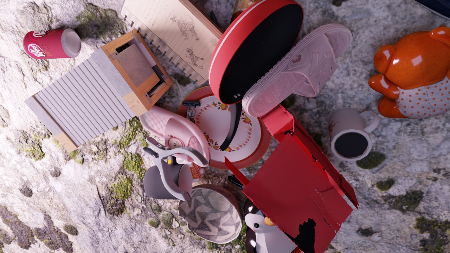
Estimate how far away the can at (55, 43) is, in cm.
72.4
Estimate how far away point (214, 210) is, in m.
0.817
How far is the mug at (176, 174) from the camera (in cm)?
78.6
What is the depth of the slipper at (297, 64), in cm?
58.4
